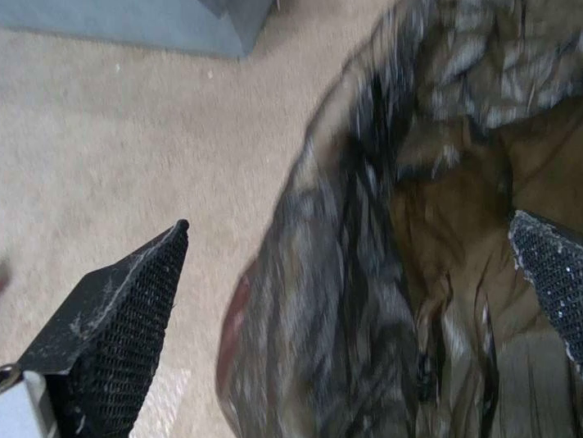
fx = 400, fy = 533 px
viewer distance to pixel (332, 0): 595 millimeters
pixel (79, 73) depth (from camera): 702 millimeters
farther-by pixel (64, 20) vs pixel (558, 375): 390 millimeters
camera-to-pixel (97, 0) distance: 620 millimeters
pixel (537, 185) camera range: 262 millimeters
